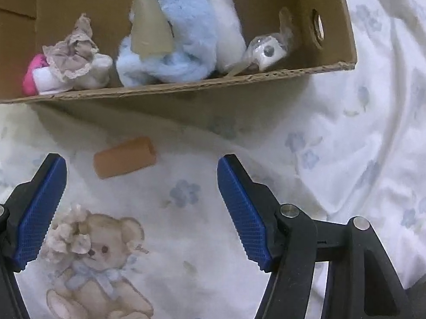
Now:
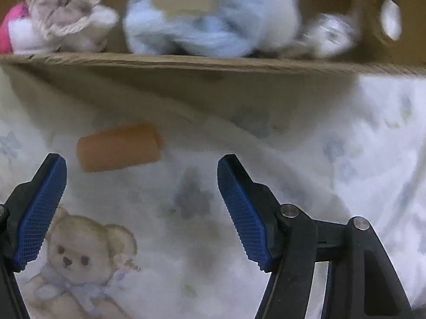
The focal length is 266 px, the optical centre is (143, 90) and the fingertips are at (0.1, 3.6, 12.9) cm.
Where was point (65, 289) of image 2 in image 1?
[90, 277]
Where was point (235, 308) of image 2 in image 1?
[230, 282]
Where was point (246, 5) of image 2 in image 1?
[198, 41]
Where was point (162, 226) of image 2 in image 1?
[162, 215]
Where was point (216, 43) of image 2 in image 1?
[180, 72]
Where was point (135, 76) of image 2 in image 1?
[131, 102]
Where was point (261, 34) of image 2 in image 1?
[214, 59]
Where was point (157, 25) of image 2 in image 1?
[137, 65]
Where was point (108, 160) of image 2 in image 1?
[117, 168]
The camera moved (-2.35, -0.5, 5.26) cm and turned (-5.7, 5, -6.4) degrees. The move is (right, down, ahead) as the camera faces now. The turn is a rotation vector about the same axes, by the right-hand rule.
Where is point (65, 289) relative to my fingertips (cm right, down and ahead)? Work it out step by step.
Same point in image 1: (90, 277)
Lens distortion: too large to triangulate
Depth by eye ≈ 14.7 cm
Right of the camera ≈ -5.6 cm
Down from the camera ≈ 14.4 cm
From the fingertips = (right, down, depth) - fingertips = (-5.6, 14.4, 14.7) - (0.1, 3.6, 12.9) = (-5.7, 10.8, 1.8) cm
Between the fingers? no
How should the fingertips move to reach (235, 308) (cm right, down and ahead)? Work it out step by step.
Same point in image 1: (230, 282)
Lens distortion: too large to triangulate
Depth by eye ≈ 11.6 cm
Right of the camera ≈ 5.7 cm
Down from the camera ≈ 13.5 cm
From the fingertips = (right, down, depth) - fingertips = (5.7, 13.5, 11.6) - (0.1, 3.6, 12.9) = (5.6, 9.9, -1.3) cm
Between the fingers? no
